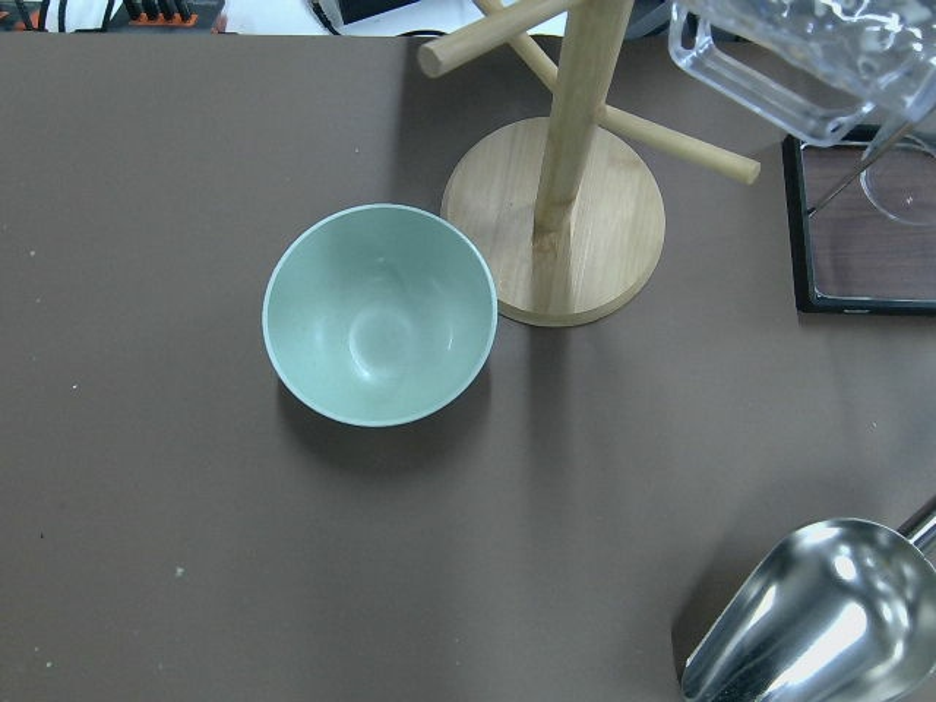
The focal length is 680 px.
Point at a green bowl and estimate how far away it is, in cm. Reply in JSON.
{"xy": [382, 299], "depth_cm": 43.9}
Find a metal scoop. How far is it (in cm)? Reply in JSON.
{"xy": [829, 622], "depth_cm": 37.4}
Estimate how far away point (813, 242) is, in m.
0.456
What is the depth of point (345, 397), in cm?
40.7
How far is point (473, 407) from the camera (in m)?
0.432
